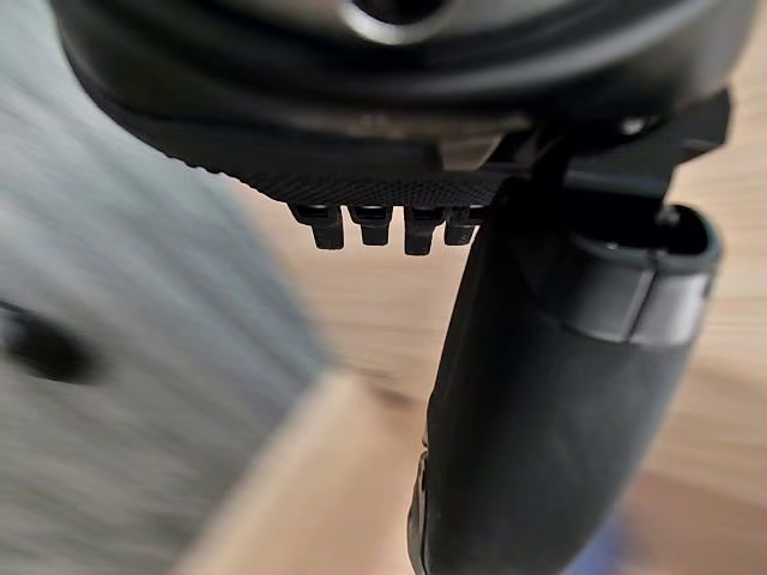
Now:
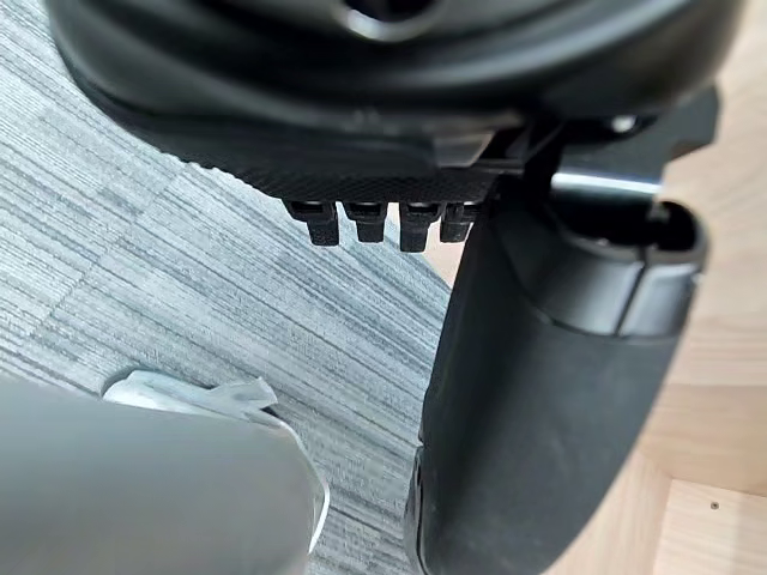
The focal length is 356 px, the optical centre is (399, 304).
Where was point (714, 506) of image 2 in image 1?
hidden
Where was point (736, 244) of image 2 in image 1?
hidden
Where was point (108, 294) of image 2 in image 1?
out of view
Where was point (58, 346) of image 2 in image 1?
out of view
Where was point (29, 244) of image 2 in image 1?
out of view
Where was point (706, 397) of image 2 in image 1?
hidden
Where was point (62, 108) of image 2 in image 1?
out of view
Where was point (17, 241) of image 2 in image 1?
out of view
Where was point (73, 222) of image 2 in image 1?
out of view
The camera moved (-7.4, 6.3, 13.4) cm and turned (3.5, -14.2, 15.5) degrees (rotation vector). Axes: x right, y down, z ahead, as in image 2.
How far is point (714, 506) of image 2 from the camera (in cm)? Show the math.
Same point in image 1: hidden, so can't triangulate
Depth ≈ 53.8 cm
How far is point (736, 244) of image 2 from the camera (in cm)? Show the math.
Same point in image 1: hidden, so can't triangulate
Depth ≈ 26.9 cm
